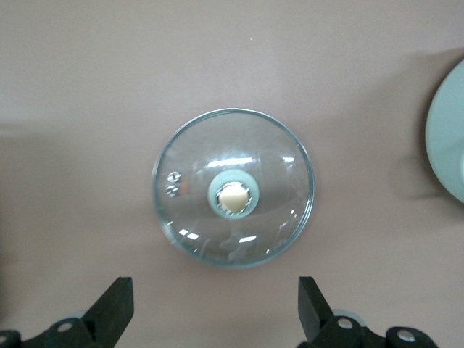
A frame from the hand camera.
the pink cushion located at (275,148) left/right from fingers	No pink cushion visible
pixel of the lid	(233,148)
